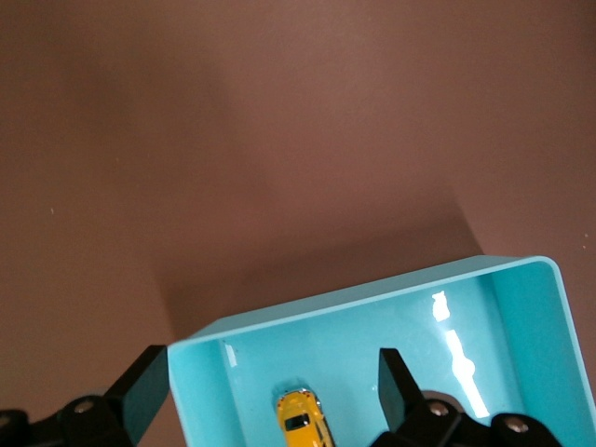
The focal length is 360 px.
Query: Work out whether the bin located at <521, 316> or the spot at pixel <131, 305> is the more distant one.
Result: spot at pixel <131, 305>
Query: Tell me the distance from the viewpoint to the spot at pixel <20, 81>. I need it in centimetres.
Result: 40.1
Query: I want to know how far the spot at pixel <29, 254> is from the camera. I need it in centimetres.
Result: 40.8
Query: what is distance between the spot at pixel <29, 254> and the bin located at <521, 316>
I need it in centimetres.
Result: 52.3
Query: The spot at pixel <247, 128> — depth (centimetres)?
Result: 38.3
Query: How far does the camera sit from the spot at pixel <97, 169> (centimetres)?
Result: 39.8
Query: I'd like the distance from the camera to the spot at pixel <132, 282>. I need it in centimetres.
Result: 39.9
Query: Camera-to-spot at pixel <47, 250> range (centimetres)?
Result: 40.6
